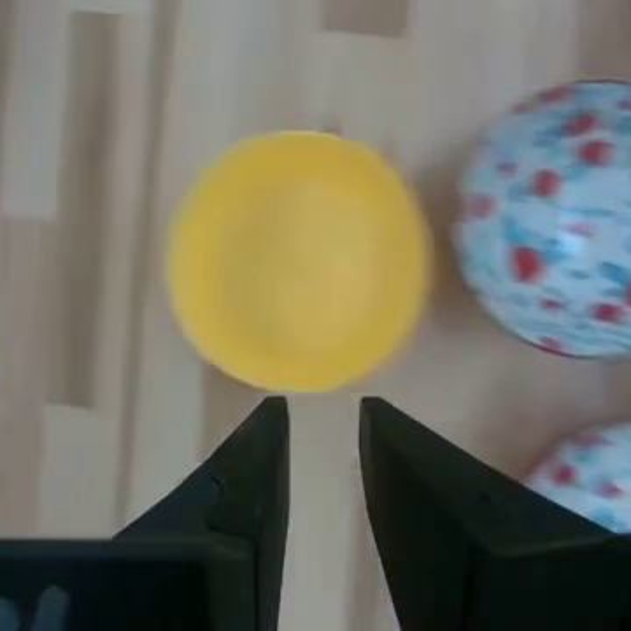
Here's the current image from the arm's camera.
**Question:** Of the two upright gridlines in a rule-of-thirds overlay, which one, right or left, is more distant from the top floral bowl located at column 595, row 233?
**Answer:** Left.

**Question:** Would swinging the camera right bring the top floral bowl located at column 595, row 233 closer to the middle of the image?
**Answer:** Yes.

